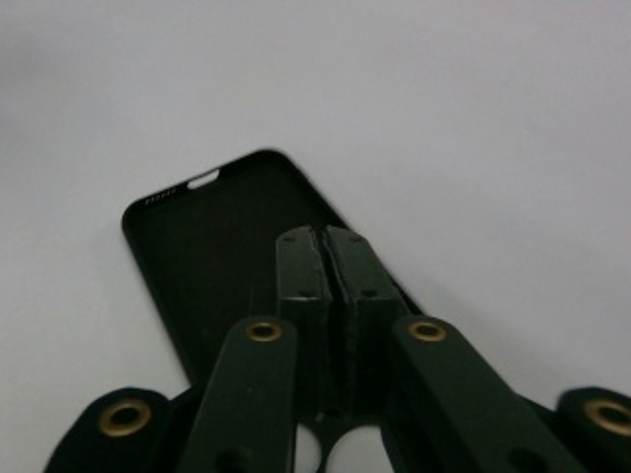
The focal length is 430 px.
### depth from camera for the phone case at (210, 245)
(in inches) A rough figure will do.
7 in.

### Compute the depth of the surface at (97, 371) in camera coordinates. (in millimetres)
143 mm.

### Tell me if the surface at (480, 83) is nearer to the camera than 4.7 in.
No.

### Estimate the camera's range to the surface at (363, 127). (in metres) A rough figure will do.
0.23 m.

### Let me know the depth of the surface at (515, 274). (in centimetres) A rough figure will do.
18 cm.

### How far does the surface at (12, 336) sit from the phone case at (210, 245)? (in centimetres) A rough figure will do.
8 cm.

